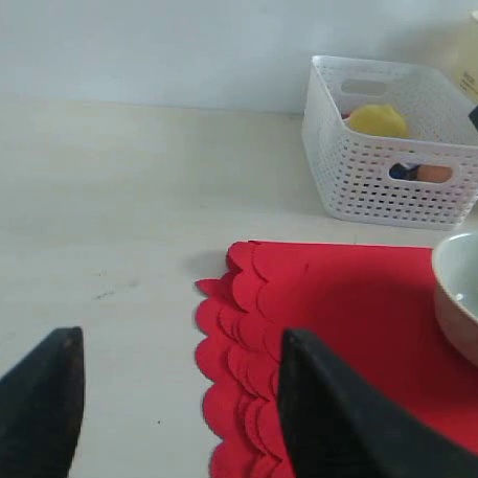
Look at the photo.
Which lateral direction increases the gripper's distance from the bowl @ (x=474, y=264)?
Answer:
left
From the gripper, is the red cloth @ (x=363, y=297) toward the right or left edge of the image?
Answer:
right
